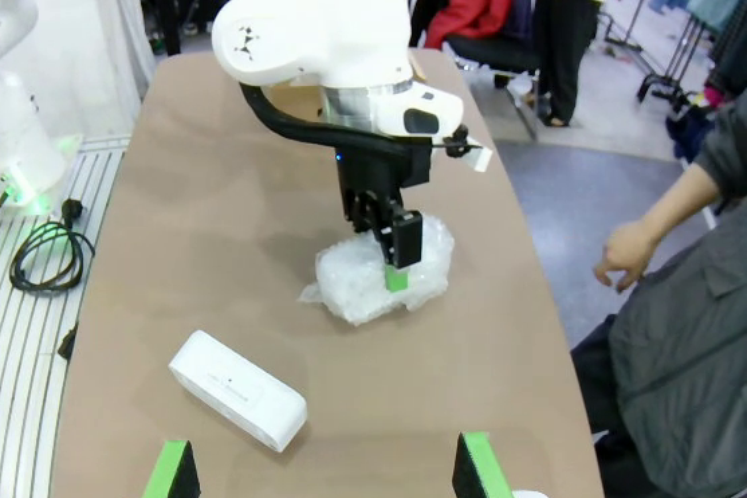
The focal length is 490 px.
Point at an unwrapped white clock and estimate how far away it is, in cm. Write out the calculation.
Position in the image: (239, 388)
Edge pixels: (180, 348), (298, 431)
Apparent size = sqrt((298 - 180)**2 + (431 - 348)**2) = 144 px
Real size ~ 13.9 cm
Depth = focal length * real size / apparent size = 490 * 13.9 / 144 = 47.3 cm
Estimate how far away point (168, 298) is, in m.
0.57
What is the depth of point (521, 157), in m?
2.14
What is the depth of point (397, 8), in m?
0.35
